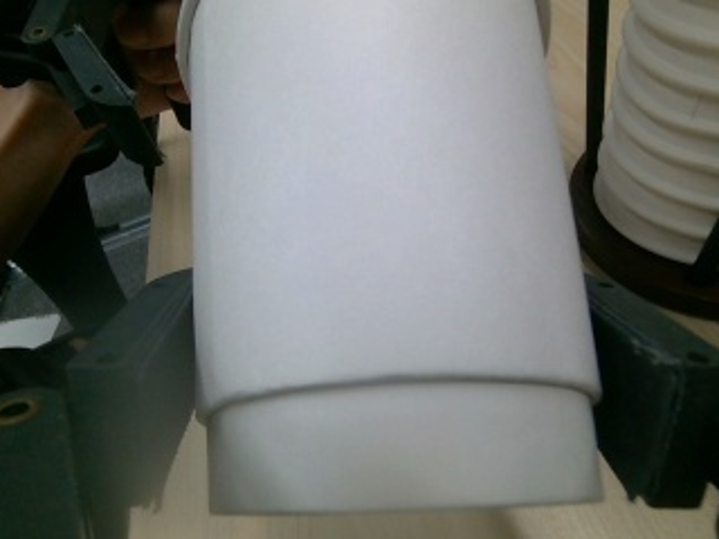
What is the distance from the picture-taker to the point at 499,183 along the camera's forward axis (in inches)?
2.58

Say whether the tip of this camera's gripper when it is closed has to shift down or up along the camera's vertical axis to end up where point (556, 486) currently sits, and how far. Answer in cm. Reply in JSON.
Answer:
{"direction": "down", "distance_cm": 1.9}

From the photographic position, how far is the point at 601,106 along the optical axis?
19.2cm

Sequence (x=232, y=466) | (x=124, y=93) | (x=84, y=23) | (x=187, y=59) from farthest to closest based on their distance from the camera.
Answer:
(x=84, y=23), (x=124, y=93), (x=187, y=59), (x=232, y=466)

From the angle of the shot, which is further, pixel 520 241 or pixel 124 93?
pixel 124 93

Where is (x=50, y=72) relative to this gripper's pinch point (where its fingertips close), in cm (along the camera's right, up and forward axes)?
(-9.3, 6.4, 2.4)

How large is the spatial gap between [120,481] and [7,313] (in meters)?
1.390

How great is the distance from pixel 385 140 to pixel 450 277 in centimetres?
1.9

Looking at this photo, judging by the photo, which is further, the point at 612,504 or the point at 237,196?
the point at 612,504

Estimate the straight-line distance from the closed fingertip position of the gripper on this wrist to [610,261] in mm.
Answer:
118

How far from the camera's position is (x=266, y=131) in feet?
0.217

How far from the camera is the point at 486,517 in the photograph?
0.491 feet

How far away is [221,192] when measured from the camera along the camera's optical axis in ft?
0.227

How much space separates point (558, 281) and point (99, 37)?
154 millimetres

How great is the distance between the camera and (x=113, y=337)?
6.5 centimetres

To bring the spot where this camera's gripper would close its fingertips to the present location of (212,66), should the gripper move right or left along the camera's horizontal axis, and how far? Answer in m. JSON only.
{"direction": "left", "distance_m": 0.026}

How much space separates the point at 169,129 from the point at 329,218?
0.327m

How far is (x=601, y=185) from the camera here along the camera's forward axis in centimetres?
19.4

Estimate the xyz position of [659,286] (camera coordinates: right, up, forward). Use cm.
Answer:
(10.4, -0.6, 17.5)

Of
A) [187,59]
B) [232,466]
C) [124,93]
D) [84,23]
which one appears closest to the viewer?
[232,466]

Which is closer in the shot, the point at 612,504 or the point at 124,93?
the point at 124,93

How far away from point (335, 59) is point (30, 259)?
43.5 centimetres

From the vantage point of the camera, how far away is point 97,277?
43.9cm

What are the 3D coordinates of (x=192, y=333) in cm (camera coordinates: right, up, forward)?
(-2.7, -1.0, 7.7)

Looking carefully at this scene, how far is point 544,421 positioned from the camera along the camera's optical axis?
0.058m

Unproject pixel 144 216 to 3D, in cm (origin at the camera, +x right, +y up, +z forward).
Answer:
(-63.3, 15.6, 140.6)
